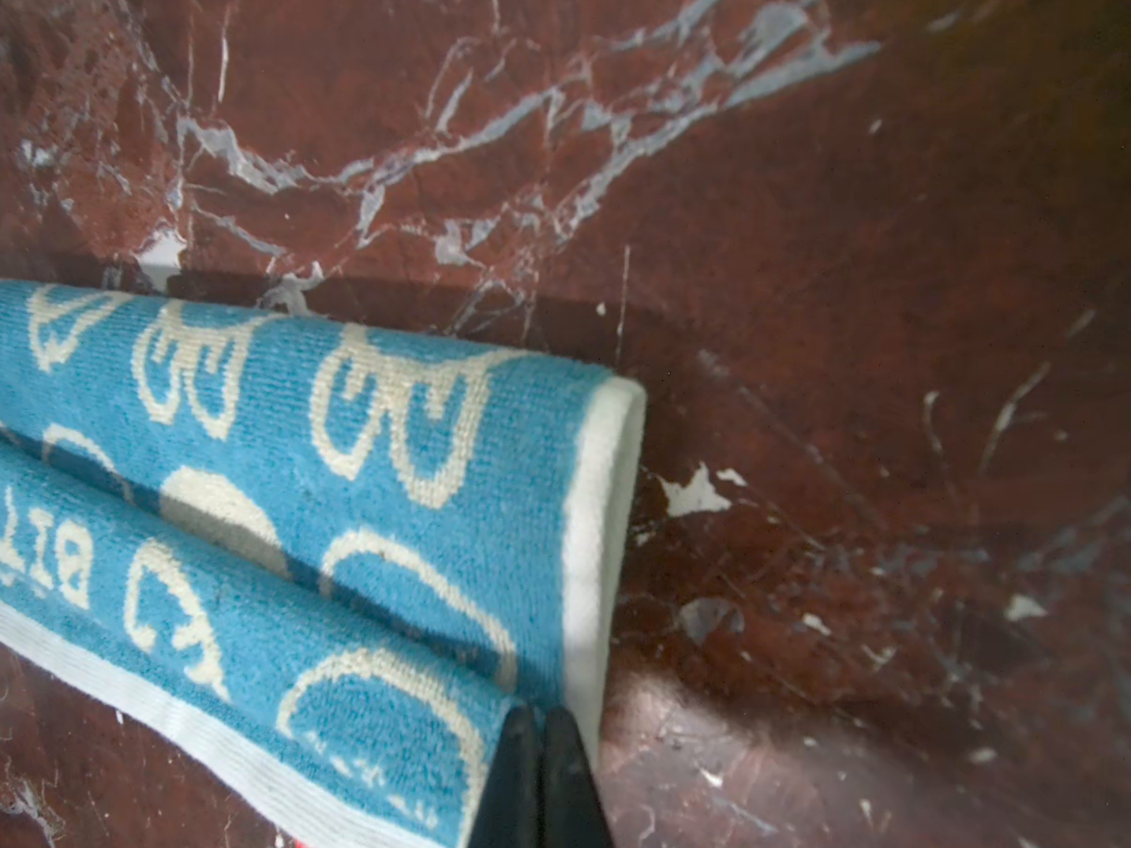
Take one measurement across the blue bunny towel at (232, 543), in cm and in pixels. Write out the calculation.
Real span ≈ 12.2 cm
Edge pixels: (202, 761), (264, 312)
Apparent span = √((264 - 202)² + (761 - 312)²) = 453 px
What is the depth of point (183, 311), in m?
0.131
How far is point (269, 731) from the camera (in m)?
0.132
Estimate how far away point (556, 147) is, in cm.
10.3
